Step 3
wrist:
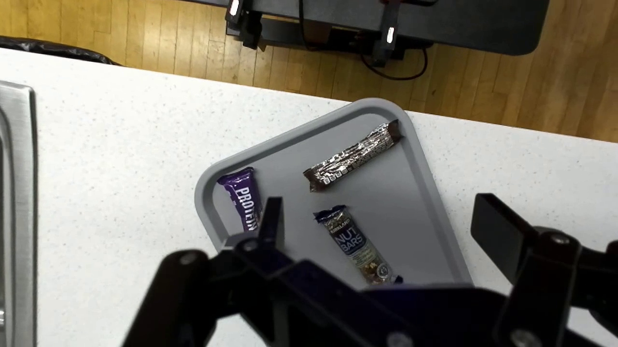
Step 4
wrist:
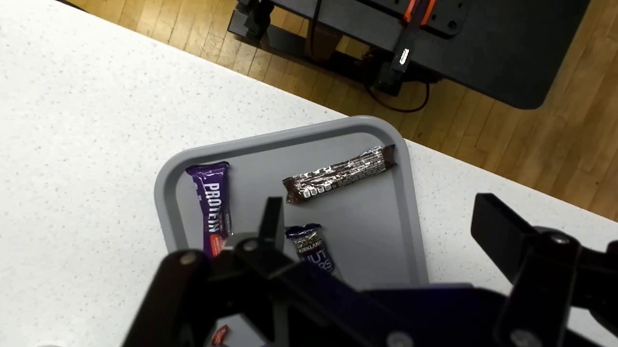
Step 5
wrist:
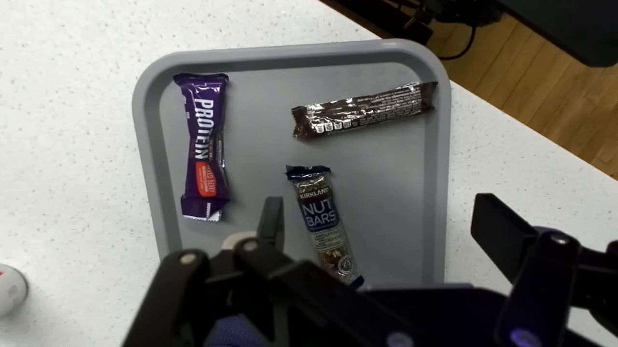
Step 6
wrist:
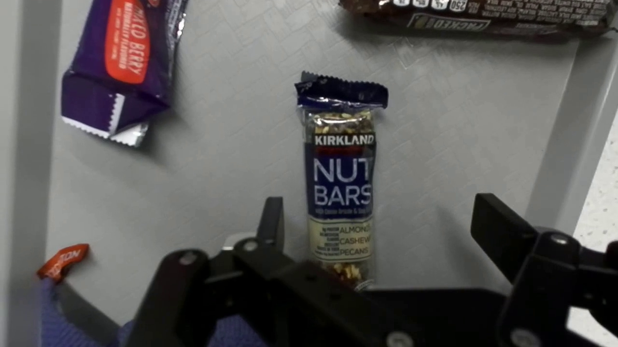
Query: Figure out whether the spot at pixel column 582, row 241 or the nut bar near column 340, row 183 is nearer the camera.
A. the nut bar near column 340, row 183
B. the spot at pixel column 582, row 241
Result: A. the nut bar near column 340, row 183
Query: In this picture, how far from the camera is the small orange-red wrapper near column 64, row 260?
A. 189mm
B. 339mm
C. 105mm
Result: A. 189mm
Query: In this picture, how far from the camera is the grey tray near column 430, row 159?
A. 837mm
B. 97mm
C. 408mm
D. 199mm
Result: D. 199mm
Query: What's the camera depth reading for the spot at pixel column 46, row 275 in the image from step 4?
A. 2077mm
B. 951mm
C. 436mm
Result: C. 436mm
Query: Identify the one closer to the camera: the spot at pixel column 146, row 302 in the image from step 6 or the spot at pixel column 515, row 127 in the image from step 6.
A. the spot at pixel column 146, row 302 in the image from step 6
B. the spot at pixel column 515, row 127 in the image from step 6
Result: A. the spot at pixel column 146, row 302 in the image from step 6
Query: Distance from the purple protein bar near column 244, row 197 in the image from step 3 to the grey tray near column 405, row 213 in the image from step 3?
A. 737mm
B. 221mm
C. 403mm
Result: B. 221mm
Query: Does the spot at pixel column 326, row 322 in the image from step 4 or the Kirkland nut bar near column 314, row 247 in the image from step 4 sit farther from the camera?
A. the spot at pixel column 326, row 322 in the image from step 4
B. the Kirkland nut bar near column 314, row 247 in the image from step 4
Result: B. the Kirkland nut bar near column 314, row 247 in the image from step 4
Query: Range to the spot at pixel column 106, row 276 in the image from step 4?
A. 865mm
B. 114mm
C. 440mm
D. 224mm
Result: C. 440mm
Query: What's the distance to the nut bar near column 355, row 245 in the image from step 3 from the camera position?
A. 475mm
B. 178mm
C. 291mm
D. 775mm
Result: A. 475mm
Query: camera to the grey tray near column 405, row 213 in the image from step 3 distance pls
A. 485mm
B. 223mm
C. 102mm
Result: A. 485mm
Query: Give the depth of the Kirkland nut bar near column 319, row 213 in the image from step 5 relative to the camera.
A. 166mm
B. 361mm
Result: B. 361mm
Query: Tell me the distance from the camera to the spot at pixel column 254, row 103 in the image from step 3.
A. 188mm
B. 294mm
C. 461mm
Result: C. 461mm
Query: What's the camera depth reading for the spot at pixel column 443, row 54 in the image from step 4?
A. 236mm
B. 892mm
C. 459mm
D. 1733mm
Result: C. 459mm
